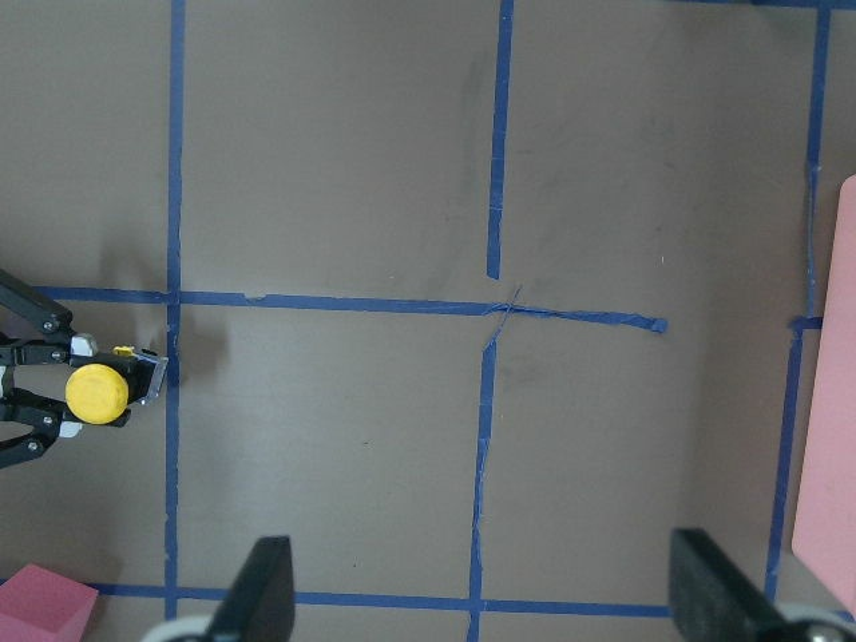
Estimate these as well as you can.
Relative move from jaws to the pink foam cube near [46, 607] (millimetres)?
Left 298mm; down 182mm; forward 274mm.
